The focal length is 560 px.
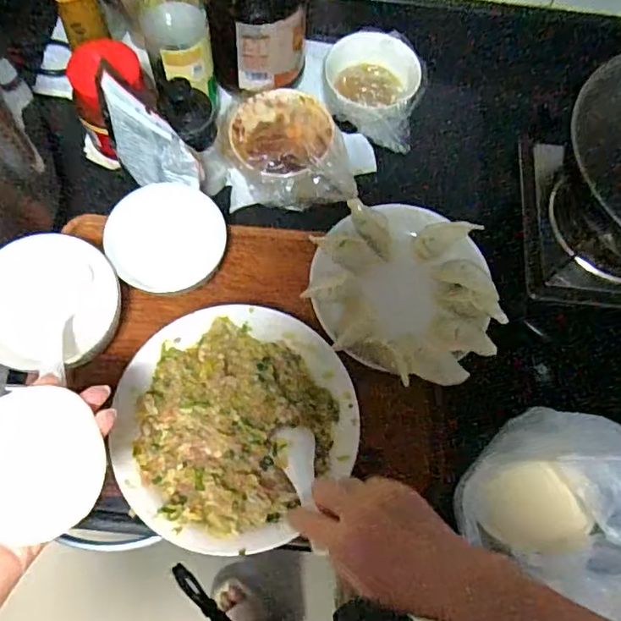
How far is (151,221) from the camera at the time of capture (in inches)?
21.22

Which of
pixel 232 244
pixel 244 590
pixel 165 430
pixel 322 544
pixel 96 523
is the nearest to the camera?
pixel 322 544

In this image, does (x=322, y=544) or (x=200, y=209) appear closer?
(x=322, y=544)

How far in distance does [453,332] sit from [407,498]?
0.22 meters

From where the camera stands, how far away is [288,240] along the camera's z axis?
0.60 metres

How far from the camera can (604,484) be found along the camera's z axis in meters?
0.50

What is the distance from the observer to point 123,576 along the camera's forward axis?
1346 mm

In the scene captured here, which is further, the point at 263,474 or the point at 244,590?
the point at 244,590

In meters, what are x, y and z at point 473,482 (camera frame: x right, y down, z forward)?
(0.133, 0.140, 0.458)

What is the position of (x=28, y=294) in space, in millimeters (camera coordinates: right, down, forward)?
(-258, -14, 515)

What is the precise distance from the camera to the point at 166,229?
1.771ft

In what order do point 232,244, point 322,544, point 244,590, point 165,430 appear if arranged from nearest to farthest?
1. point 322,544
2. point 165,430
3. point 232,244
4. point 244,590

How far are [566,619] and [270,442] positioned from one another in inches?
9.78

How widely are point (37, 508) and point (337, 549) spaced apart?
18.8 cm

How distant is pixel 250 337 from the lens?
1.678 feet

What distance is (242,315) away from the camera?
0.51 m

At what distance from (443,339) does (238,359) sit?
202 millimetres

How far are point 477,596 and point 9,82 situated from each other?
0.68 metres

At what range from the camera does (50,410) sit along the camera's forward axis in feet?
1.08

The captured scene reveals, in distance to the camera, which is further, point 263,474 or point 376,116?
point 376,116

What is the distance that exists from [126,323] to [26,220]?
145mm

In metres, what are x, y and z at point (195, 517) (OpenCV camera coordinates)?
(-0.092, 0.165, 0.449)

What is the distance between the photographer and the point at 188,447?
0.48 metres
